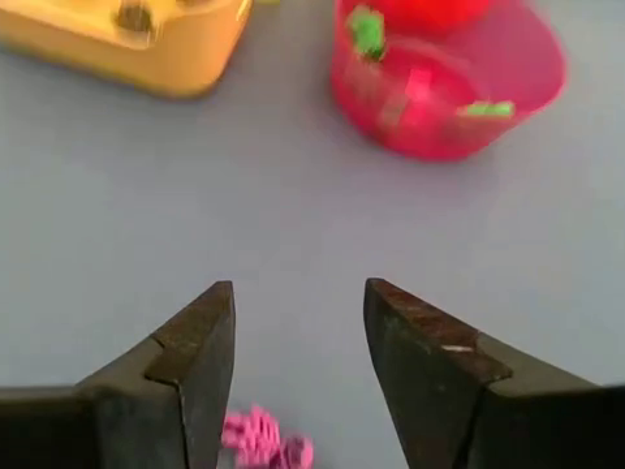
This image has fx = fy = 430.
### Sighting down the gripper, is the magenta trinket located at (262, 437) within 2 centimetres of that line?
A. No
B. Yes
A

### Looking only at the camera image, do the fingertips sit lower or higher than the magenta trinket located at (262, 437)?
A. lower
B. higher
B

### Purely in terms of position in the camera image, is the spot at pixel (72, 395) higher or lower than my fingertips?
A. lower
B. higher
A

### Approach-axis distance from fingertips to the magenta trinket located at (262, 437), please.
15 millimetres.

